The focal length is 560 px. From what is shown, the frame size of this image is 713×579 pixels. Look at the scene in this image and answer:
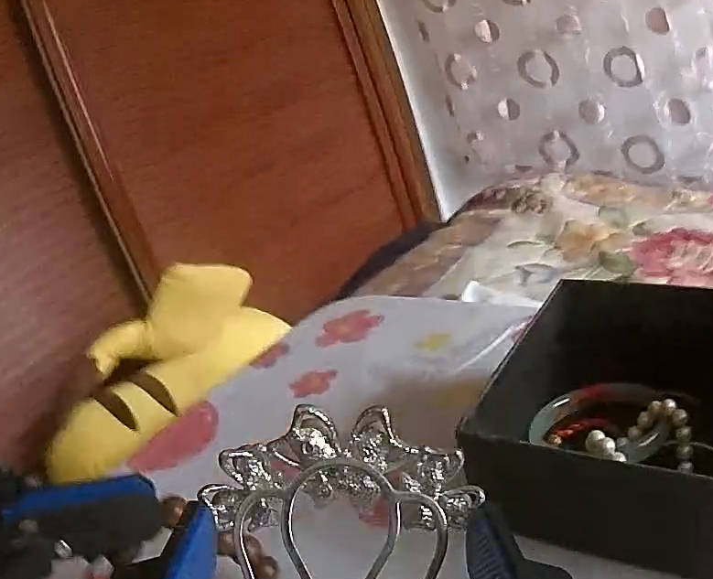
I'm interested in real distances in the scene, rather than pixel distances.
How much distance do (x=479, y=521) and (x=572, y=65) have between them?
80.99 inches

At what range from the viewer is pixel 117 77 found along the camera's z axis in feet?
2.67

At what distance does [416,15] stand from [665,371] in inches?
84.17

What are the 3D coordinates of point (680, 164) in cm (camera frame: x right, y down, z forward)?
(113.8, -48.3, 173.3)

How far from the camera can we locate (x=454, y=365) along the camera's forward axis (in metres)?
0.36

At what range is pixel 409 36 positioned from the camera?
2.13 meters

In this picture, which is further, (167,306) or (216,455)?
(167,306)

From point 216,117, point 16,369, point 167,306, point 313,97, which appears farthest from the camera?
point 313,97

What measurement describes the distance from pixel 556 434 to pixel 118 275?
78.6 cm

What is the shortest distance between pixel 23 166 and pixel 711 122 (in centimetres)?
194.5

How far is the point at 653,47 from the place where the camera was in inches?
62.92

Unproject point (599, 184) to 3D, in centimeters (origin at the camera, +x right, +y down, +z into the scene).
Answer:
(59.0, -27.3, 128.1)

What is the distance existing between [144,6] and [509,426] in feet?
3.04

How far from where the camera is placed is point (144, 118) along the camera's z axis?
0.86m

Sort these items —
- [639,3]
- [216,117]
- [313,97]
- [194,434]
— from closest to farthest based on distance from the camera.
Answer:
[194,434] → [216,117] → [313,97] → [639,3]

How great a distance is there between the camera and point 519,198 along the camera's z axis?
1.28m

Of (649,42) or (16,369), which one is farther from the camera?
(649,42)

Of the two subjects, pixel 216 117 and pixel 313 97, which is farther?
pixel 313 97

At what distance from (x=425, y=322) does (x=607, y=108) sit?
177.2 centimetres

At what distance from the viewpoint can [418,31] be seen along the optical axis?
82.66 inches

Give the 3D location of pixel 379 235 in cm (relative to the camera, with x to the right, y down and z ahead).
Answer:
(5.4, -12.8, 132.6)

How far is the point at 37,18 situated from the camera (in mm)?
692

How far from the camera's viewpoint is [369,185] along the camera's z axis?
129.7 cm
